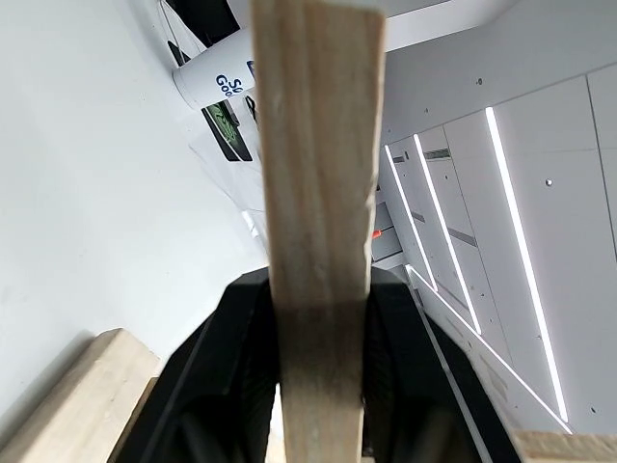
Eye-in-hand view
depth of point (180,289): 27.0 centimeters.
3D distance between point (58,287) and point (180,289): 11.0 centimeters.
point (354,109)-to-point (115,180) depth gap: 18.6 centimeters.
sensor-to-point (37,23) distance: 22.3 centimeters.
